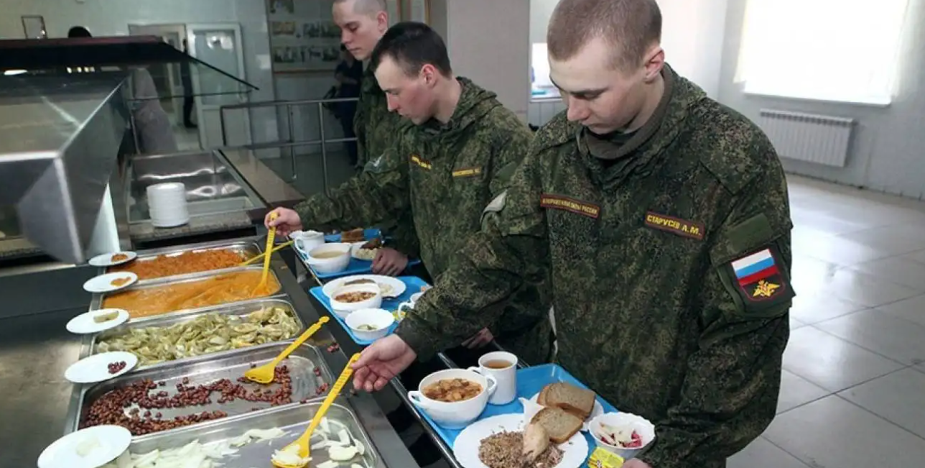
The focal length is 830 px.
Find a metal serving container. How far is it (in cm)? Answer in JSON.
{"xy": [218, 372], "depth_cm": 177.2}
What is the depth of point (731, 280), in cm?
131.0
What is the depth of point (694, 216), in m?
1.37
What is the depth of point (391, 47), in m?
2.04
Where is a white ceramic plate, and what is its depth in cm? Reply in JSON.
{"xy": [373, 277], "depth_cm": 213.2}
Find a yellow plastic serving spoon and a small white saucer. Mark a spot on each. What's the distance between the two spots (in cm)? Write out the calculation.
Yellow plastic serving spoon: at (271, 366), depth ≈ 173.4 cm
Small white saucer: at (99, 367), depth ≈ 168.5 cm
Gap across the image ≈ 33.9 cm
Depth gap = 173.4 - 168.5 = 4.9 cm
Distance = sqrt(gap across the image^2 + depth gap^2) = sqrt(33.9^2 + 4.9^2) = 34.3 cm
